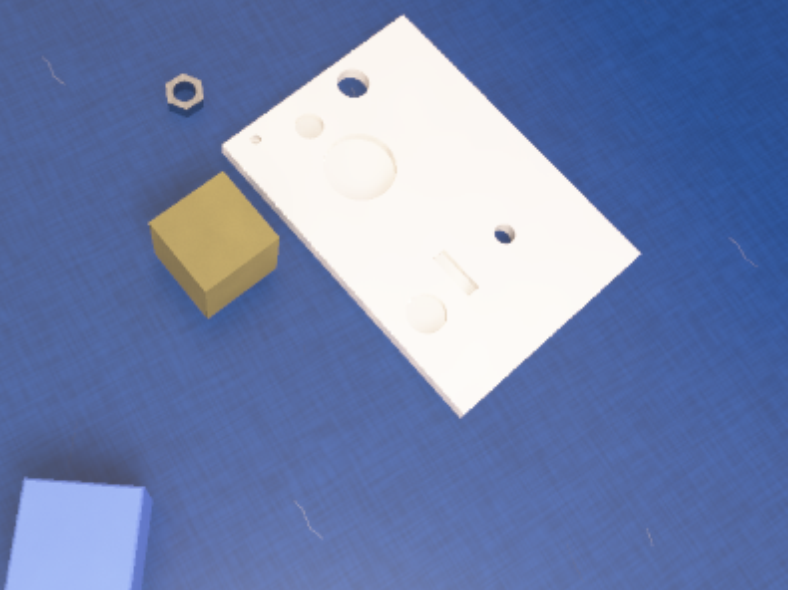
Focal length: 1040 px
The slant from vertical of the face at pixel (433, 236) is 90°.
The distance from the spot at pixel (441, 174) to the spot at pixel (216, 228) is 13 centimetres.
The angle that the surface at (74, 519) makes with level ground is 0°.
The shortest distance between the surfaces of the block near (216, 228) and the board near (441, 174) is 2 centimetres.
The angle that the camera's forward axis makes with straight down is 20°.
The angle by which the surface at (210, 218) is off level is 0°.
